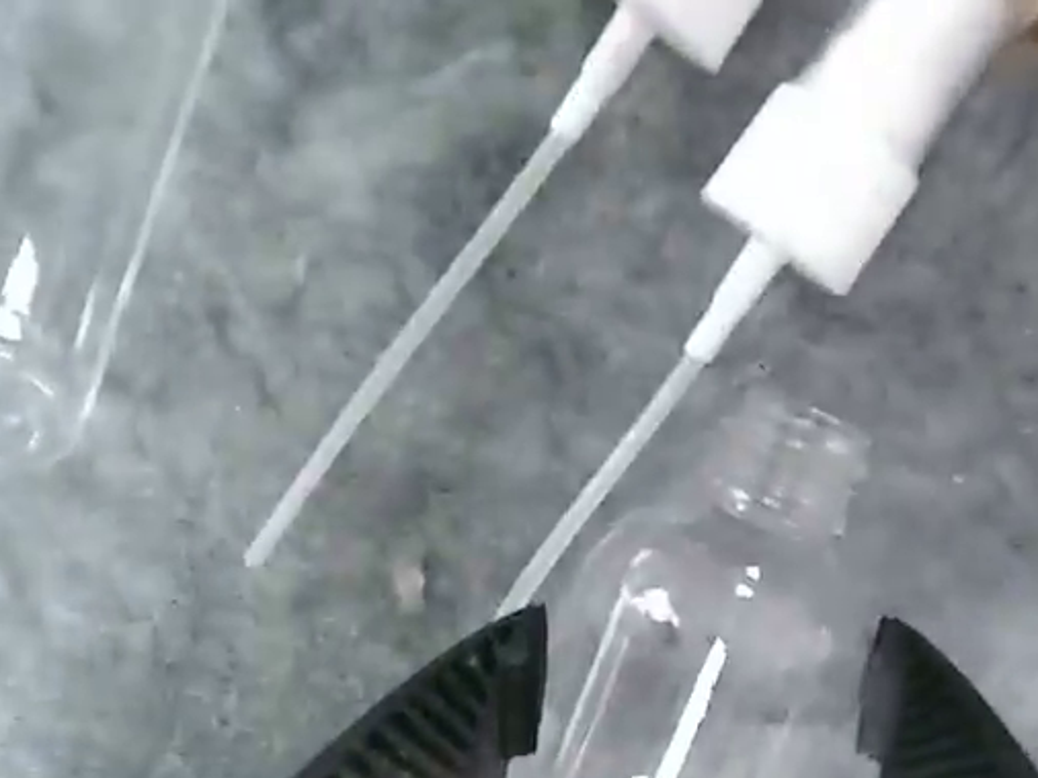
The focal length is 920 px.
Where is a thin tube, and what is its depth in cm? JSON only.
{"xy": [538, 169], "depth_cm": 15.8}
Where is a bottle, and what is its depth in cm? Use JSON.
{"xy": [87, 83], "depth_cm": 16.4}
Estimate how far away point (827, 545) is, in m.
0.167
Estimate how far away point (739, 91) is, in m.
0.153
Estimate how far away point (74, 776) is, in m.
0.196
